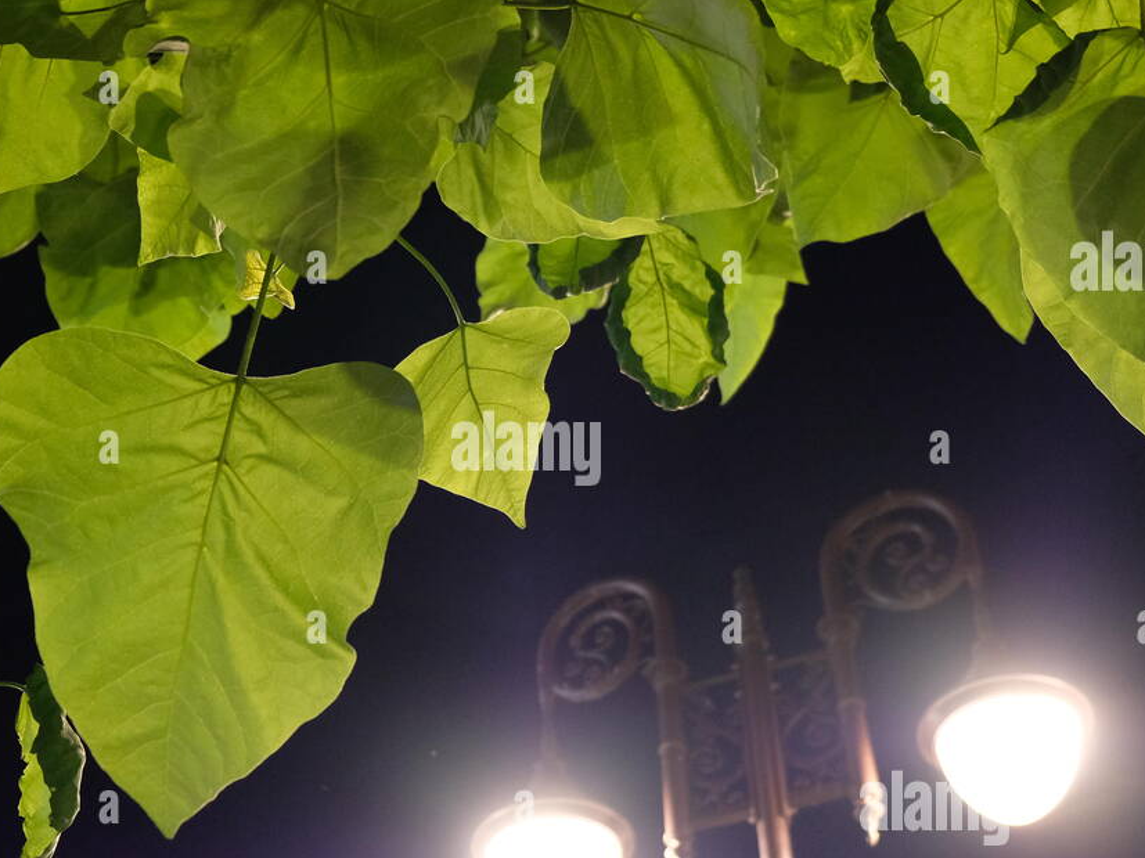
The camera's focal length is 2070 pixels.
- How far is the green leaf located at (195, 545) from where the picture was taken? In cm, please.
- The camera is 90.5 cm from the green leaf located at (195, 545).
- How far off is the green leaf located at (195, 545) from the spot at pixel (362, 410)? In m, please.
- It's about 0.094 m.
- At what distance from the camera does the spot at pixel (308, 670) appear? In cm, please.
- Somewhere near 90.0 cm.
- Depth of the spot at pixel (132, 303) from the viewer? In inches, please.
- The camera is 39.5 in from the spot at pixel (132, 303).
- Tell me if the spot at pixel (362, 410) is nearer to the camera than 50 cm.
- no
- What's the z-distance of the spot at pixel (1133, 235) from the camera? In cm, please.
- Its depth is about 88.0 cm.
